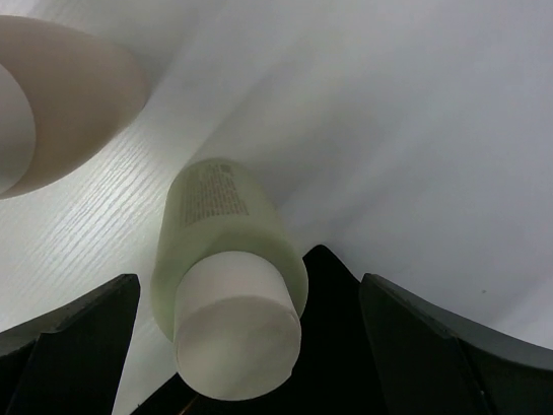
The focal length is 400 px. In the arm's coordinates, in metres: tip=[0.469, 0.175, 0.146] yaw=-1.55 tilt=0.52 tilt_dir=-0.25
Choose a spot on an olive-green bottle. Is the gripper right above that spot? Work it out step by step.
Olive-green bottle: at (222, 234)
Spot straight below the gripper: (246, 280)
Gap right in the picture ≈ -0.007 m
Gap up in the picture ≈ 0.012 m
Picture right, in the arm's axes = (cos(yaw), sin(yaw)) = (cos(-1.55), sin(-1.55)) = (0.021, -1.000)
Picture up, in the arm's axes = (-sin(yaw), cos(yaw)) = (1.000, 0.021)
Move = gap right × picture right + gap up × picture up = -0.007 × (0.021, -1.000) + 0.012 × (1.000, 0.021) = (0.012, 0.007) m
Goal = tip + move = (0.469, 0.175) + (0.012, 0.007) = (0.481, 0.182) m
Distance to move = √(0.012² + 0.007²) = 0.014 m
Lined up (within 0.02 m)? 0.014 < 0.02, so yes
